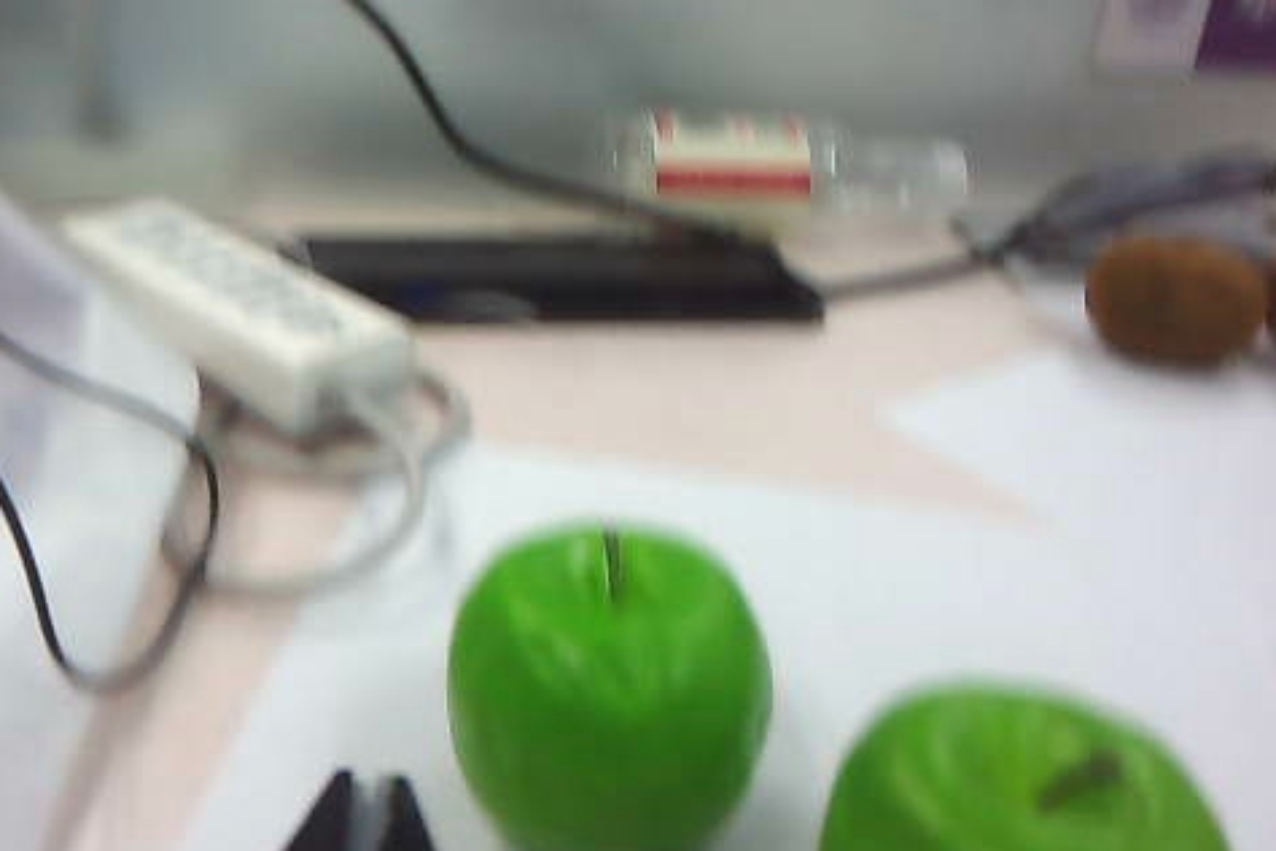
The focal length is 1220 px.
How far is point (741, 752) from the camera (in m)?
0.277
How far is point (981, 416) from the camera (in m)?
0.509
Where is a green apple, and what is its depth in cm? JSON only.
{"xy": [1000, 814], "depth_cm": 23.1}
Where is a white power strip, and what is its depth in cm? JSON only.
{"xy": [265, 327], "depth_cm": 46.3}
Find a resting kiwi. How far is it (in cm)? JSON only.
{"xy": [1169, 300], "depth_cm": 53.4}
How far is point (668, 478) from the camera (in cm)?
45.9
